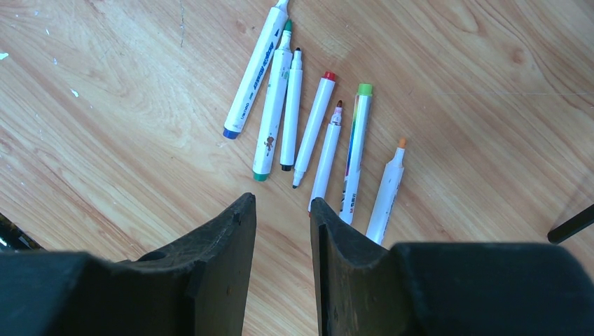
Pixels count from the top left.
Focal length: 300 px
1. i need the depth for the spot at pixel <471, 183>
That's 21.4 cm.
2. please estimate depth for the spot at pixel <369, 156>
Its depth is about 21.7 cm.
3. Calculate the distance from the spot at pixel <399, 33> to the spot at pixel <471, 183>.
Around 11.6 cm.
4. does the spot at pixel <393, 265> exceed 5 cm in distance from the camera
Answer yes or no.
No
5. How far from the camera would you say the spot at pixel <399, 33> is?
Maybe 19.6 cm.
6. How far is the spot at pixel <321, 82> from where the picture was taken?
About 20.2 cm.
